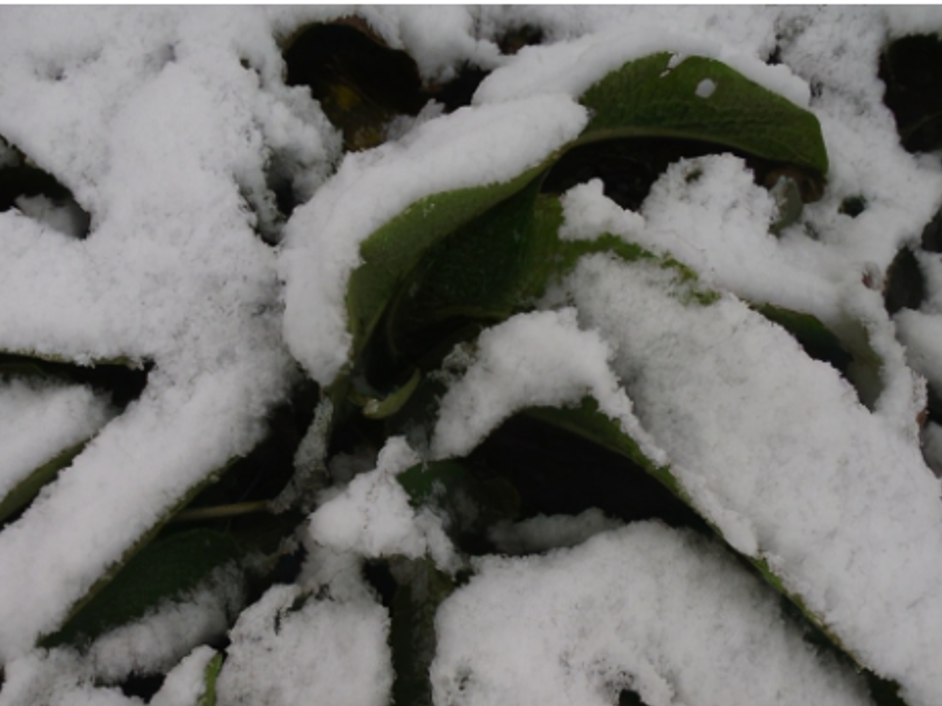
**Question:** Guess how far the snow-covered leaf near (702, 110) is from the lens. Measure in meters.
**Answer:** Somewhere near 0.298 m.

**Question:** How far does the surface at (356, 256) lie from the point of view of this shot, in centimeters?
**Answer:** Depth: 25.6 cm.

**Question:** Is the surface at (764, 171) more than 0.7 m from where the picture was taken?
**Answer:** Nope.

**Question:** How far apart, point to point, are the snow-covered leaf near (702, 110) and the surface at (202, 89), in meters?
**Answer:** Straight line: 0.128 m.

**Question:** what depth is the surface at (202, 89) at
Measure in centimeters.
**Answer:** Depth: 31.4 cm.

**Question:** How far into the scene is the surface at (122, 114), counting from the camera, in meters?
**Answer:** Looks like 0.312 m.

